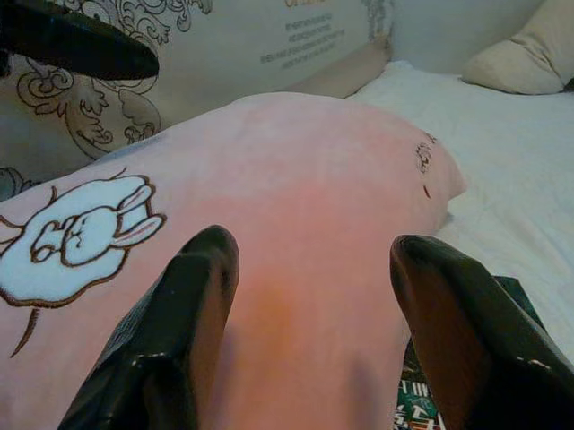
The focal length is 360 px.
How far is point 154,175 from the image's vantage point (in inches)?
8.24

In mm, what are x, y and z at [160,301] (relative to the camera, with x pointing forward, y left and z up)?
(68, 23, -17)

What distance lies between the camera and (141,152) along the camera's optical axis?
0.238 metres

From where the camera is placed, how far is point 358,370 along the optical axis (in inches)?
5.75

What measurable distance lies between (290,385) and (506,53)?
1.073 meters

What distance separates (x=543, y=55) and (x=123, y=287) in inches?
43.30

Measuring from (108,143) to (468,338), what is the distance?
372 mm

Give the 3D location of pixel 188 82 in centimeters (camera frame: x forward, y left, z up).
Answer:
(45.1, 12.1, 16.2)

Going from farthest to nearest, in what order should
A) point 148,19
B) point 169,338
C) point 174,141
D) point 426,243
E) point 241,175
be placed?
point 148,19, point 174,141, point 241,175, point 426,243, point 169,338

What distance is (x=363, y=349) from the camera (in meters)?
0.153

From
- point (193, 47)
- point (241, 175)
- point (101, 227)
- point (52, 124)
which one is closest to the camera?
point (101, 227)

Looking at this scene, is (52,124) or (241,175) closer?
(241,175)

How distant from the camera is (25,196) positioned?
0.201m

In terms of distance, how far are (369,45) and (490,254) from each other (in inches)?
33.16

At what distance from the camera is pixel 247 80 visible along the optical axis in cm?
56.3

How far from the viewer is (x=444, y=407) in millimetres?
75

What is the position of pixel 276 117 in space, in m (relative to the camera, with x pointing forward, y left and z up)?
(0.283, 0.007, 0.074)

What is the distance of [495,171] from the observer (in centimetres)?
53.8

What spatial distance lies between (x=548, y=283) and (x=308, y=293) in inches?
11.73

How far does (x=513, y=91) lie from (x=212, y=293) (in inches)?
41.79

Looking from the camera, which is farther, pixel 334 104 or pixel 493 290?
pixel 334 104

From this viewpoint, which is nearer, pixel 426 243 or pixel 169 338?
pixel 169 338

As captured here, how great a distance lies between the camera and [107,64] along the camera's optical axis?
0.720 ft
